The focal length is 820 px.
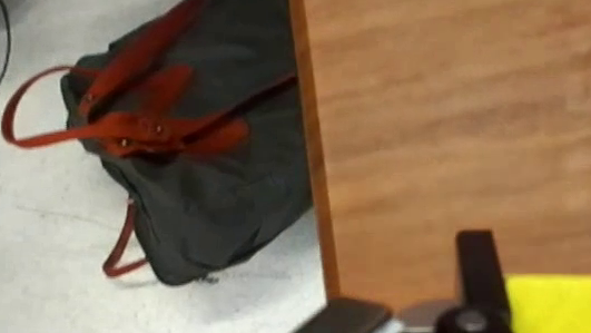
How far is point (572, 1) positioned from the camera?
214 millimetres

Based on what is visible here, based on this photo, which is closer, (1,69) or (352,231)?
(352,231)

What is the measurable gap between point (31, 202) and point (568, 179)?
1.070 meters

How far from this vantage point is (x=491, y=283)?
0.454 ft

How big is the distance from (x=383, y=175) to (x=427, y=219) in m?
0.018

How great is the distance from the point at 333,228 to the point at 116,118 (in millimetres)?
711

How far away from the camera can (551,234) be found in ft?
0.663

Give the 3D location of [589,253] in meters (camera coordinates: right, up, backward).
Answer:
(0.074, -0.022, -0.198)

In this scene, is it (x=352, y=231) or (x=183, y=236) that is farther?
(x=183, y=236)

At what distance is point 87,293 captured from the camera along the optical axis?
1123 mm

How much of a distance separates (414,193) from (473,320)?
0.095 m

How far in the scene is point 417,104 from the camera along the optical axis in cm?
22.3

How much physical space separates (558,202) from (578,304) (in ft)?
0.217

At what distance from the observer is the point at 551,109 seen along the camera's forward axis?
209mm

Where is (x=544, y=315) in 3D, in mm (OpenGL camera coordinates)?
(45, -27, -141)

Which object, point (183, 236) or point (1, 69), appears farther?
point (1, 69)

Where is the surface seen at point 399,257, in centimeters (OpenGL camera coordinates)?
(2.7, -2.4, -21.5)

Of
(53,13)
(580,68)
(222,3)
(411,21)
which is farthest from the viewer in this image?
(53,13)

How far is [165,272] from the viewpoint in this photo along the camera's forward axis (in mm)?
925

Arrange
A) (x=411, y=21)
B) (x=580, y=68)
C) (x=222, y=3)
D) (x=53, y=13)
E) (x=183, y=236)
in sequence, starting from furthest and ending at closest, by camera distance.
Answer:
(x=53, y=13)
(x=222, y=3)
(x=183, y=236)
(x=411, y=21)
(x=580, y=68)

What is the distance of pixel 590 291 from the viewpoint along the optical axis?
0.142 m

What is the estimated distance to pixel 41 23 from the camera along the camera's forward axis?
1.251 meters

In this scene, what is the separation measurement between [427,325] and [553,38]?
11.1 centimetres
